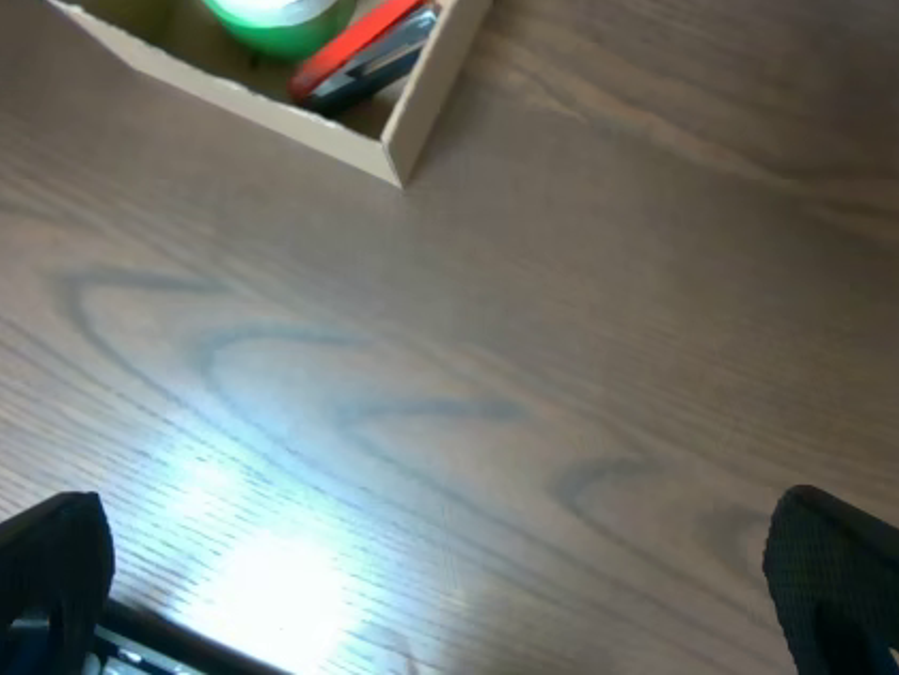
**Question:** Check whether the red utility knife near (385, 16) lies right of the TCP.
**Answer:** No

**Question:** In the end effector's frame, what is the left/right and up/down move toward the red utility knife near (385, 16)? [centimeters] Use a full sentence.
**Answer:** It's 3.1 cm to the left and 4.7 cm up in the gripper's frame.

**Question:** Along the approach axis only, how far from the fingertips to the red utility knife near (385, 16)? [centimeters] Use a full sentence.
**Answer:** In the pointing direction, the distance still to close between the jaws and the red utility knife near (385, 16) is 37.0 cm.

